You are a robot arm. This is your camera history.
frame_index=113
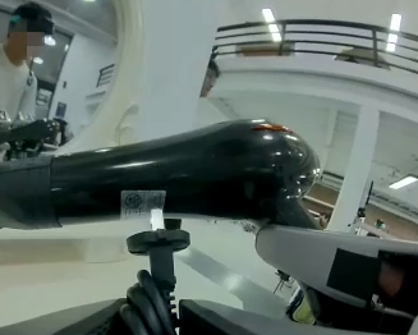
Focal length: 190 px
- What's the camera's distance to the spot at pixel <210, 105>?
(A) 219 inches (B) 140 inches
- B
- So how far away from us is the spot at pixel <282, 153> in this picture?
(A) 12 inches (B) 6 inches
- B
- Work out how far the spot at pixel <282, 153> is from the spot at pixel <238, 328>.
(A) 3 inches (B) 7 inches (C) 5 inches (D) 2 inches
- C
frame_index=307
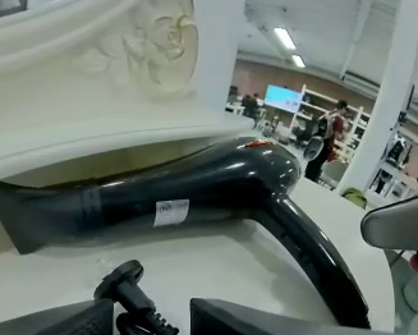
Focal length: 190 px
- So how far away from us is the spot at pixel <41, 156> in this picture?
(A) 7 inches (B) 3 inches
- B
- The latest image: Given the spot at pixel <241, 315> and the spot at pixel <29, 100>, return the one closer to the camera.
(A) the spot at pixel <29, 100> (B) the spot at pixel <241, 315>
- B
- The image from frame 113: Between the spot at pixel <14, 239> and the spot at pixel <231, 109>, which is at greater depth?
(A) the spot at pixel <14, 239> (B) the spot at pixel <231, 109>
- B
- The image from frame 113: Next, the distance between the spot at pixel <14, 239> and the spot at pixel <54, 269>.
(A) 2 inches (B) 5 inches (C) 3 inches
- B
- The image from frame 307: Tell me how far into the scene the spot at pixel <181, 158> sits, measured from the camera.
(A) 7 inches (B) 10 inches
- A
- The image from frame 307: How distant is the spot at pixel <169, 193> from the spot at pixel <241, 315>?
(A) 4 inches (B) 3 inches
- A
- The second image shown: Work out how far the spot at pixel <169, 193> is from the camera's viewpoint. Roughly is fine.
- 5 inches
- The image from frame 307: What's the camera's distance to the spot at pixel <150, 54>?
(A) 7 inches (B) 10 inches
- B
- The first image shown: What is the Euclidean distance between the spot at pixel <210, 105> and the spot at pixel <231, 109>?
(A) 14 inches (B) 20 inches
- B
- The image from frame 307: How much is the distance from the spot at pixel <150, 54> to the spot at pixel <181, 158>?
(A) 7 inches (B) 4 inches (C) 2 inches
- A
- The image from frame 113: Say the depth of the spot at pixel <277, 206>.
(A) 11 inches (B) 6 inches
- B
